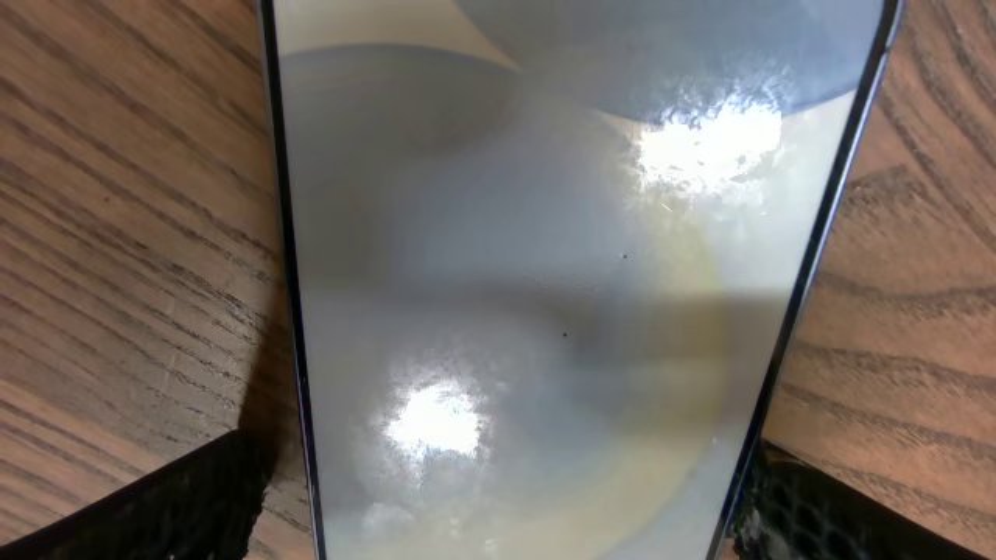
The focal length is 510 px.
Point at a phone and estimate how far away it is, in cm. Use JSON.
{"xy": [562, 162], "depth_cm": 7.4}
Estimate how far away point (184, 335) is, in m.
0.087
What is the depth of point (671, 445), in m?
0.093
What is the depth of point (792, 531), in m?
0.079
